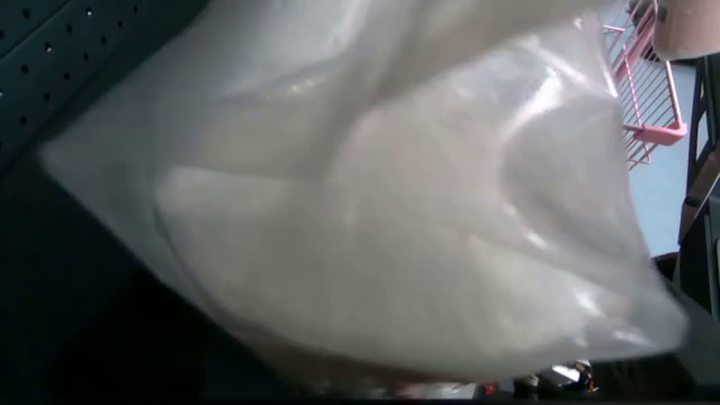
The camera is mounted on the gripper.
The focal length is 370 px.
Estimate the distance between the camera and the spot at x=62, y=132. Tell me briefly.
I'd say 26.9 cm.
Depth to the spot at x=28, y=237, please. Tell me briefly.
Estimated at 23.7 cm.
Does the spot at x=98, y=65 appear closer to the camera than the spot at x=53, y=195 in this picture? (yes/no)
No.
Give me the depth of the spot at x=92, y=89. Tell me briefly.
Maybe 28.9 cm.
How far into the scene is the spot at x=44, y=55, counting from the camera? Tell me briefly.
It's 25.7 cm away.
